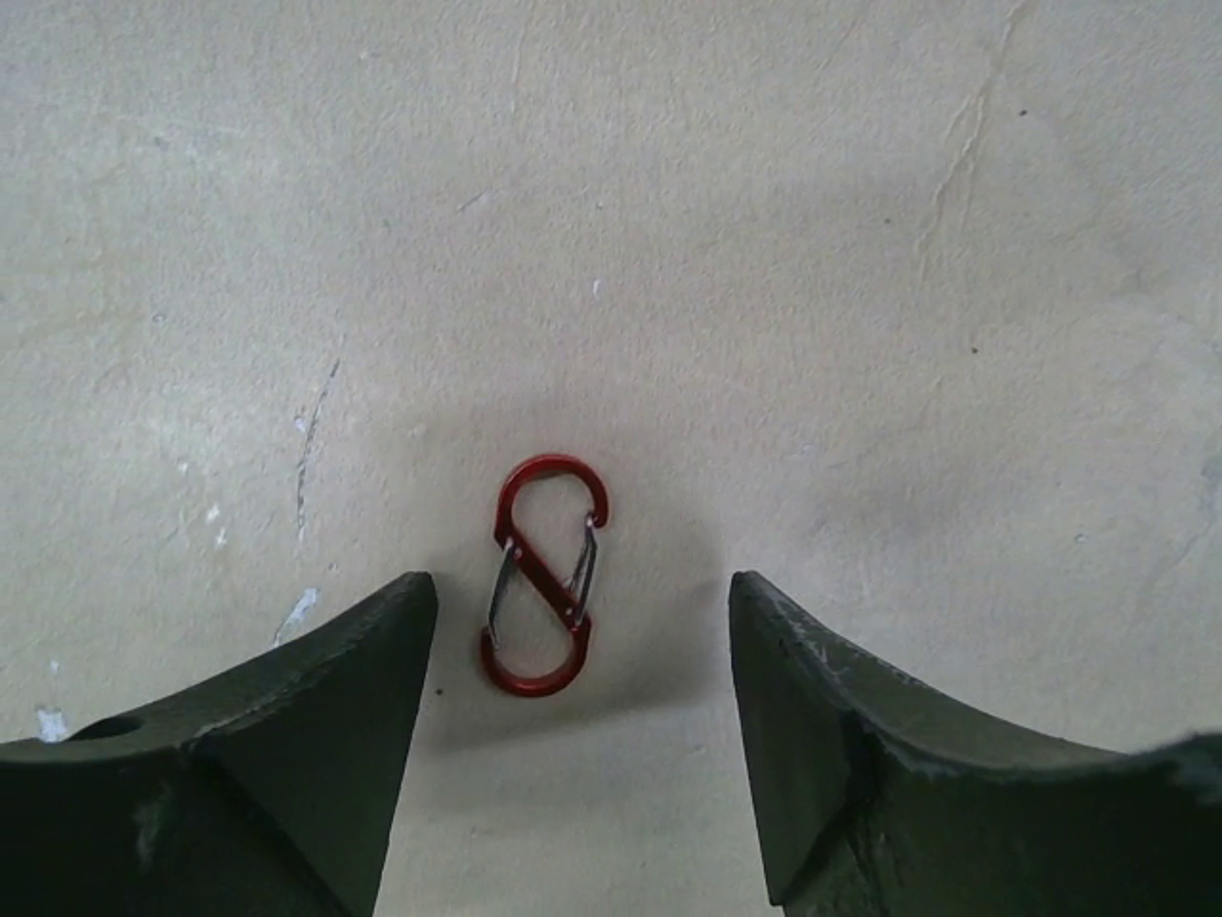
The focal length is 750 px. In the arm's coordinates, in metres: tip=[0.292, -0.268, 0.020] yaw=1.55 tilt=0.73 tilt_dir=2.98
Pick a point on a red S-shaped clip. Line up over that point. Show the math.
Red S-shaped clip: pixel (545, 575)
Where the gripper would land: (576, 580)
Error right in the image: about -0.007 m
Error up in the image: about 0.001 m
Image right, in the arm's axes = (cos(yaw), sin(yaw)) = (cos(1.55), sin(1.55)) = (0.021, 1.000)
Image up, in the arm's axes = (-sin(yaw), cos(yaw)) = (-1.000, 0.021)
Move = error right * image right + error up * image up = -0.007 * (0.021, 1.000) + 0.001 * (-1.000, 0.021) = (-0.001, -0.007) m
New position = tip + move = (0.292, -0.268) + (-0.001, -0.007) = (0.291, -0.275) m
Distance to move = sqrt((-0.001)^2 + (-0.007)^2) = 0.007 m
Lined up before moving (within 0.02 m)? 0.007 < 0.02, so yes
